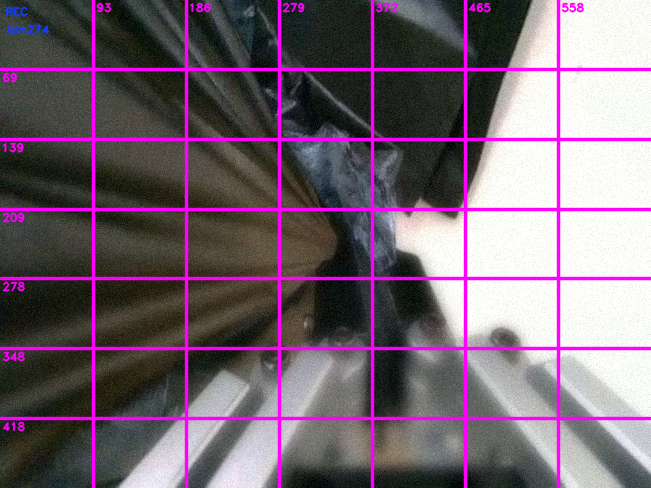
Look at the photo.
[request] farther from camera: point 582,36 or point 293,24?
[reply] point 293,24
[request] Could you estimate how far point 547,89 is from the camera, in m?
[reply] 0.228
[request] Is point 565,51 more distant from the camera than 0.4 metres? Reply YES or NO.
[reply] NO.
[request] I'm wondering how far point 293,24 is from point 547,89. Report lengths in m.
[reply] 0.209
